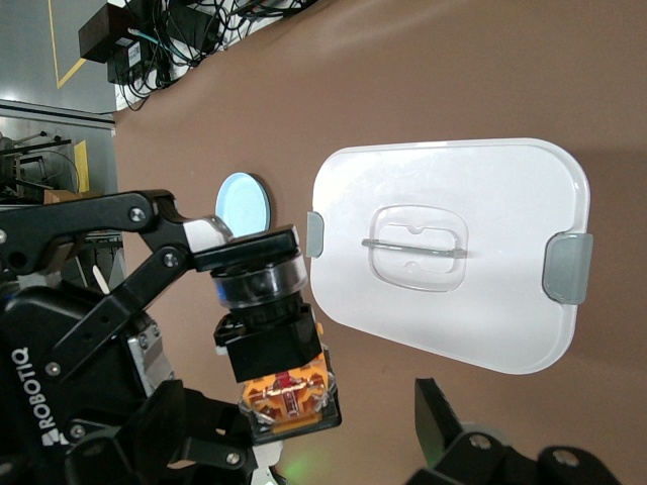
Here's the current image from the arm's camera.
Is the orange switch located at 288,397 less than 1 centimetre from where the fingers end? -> No
